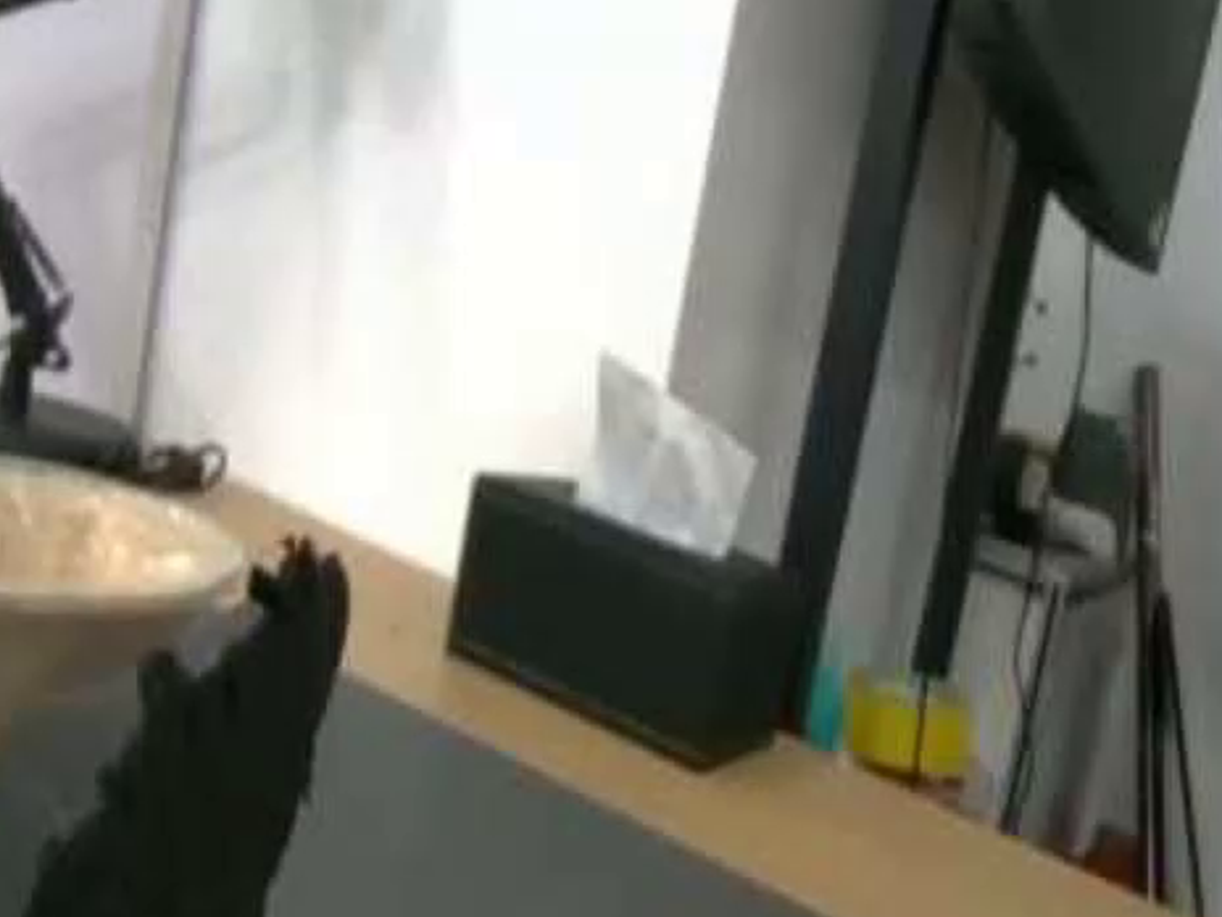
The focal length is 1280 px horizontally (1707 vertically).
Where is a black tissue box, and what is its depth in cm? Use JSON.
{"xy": [659, 639], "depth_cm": 80.4}
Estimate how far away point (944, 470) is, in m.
1.601
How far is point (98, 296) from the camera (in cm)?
117.3
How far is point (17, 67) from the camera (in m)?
1.192
